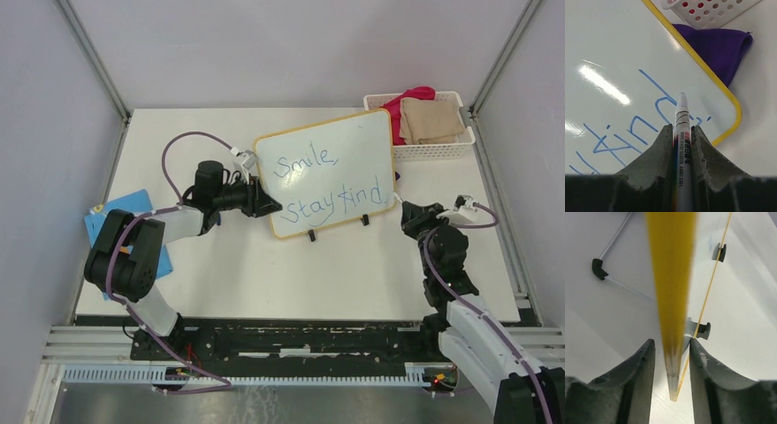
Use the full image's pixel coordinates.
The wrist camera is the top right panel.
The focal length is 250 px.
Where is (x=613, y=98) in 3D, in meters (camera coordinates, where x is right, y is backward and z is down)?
(-0.059, -0.266, -0.007)

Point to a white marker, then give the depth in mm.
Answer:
(683, 130), 146 mm

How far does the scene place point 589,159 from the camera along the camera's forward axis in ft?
0.964

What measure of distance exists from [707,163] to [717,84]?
16.7 centimetres

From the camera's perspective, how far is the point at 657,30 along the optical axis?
0.238 m

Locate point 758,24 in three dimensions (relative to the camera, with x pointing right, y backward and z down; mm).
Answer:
(117, -324, -109)

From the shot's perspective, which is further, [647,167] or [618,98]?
[618,98]

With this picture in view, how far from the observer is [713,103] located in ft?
0.829

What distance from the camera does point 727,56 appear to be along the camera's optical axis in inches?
12.16

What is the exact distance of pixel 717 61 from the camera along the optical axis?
1.053 feet

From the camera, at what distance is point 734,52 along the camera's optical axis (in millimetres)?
304

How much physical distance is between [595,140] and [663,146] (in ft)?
0.644

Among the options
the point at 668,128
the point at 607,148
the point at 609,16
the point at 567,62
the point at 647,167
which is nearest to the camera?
the point at 647,167

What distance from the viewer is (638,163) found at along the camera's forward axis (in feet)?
0.298

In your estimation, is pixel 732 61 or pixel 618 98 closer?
pixel 618 98

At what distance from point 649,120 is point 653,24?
0.325 ft

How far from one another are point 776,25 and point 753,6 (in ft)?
0.190

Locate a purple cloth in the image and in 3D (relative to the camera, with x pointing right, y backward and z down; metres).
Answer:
[718, 48], at (0.064, -0.325, -0.075)

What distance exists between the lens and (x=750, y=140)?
26.7 centimetres
